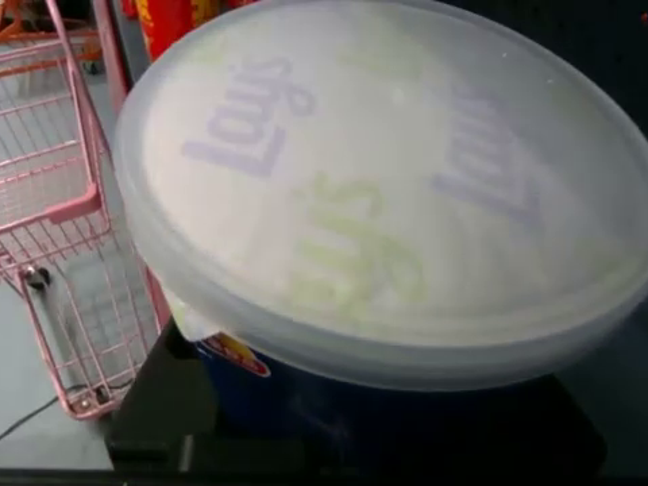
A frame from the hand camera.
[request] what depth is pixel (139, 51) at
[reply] About 20.8 in
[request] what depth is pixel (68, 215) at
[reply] About 24.2 in
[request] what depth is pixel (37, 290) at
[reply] About 52.4 in
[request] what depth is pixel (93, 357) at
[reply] About 46.7 in
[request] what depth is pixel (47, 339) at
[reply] About 48.5 in
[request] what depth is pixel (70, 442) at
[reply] About 43.0 in
